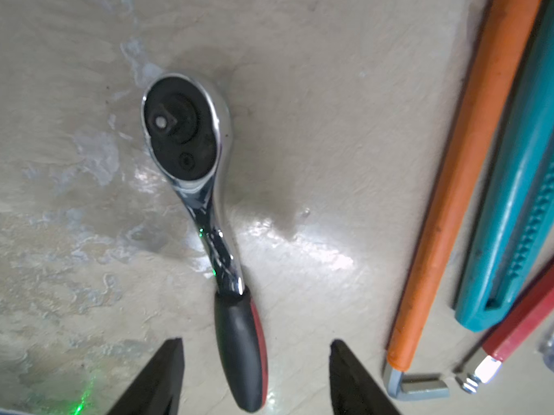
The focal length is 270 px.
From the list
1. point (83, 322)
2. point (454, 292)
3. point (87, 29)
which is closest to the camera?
point (87, 29)

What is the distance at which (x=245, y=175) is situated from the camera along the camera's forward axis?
0.344ft

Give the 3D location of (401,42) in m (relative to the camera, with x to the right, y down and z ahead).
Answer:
(0.041, -0.052, 0.094)

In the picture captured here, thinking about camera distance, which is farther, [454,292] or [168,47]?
[454,292]

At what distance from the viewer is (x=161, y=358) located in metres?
0.081

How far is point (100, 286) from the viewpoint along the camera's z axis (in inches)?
4.59

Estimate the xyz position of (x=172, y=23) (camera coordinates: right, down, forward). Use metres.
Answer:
(-0.033, -0.054, 0.081)

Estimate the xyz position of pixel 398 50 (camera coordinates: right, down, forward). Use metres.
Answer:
(0.040, -0.050, 0.094)

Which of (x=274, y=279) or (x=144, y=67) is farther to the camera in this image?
(x=274, y=279)

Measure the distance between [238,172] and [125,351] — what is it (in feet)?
0.352

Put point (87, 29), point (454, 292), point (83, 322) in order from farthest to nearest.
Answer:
point (454, 292) → point (83, 322) → point (87, 29)

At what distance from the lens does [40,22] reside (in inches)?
2.95

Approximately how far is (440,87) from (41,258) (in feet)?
0.553

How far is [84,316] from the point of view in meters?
0.122

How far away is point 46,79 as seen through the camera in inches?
3.19

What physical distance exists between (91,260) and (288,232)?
3.35 inches

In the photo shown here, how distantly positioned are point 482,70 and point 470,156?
0.027 meters

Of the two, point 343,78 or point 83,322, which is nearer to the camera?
point 343,78

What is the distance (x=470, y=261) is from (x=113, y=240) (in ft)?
0.518

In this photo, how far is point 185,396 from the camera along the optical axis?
0.510ft

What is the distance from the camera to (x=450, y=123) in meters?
0.109

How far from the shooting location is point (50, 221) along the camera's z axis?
101 mm

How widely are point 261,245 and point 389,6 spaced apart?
0.092 metres
